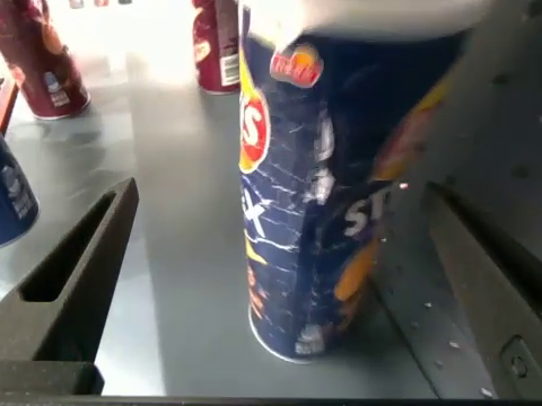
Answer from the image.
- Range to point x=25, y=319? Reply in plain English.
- The distance from the camera to point x=25, y=319 comes out to 69 mm.
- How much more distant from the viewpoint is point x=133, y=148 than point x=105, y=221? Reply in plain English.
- With point x=105, y=221 set to zero depth, point x=133, y=148 sits at 293 mm.
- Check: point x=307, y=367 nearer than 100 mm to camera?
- No.
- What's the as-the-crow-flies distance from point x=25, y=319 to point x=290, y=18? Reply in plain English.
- Going straight from point x=25, y=319 to point x=290, y=18 covers 88 mm.
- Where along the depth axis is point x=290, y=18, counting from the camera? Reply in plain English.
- Point x=290, y=18 has a depth from the camera of 90 mm.
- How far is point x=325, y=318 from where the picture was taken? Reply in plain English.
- From where the picture was taken, point x=325, y=318 is about 193 mm away.
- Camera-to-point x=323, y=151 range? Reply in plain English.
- The estimated depth of point x=323, y=151 from the camera is 115 mm.
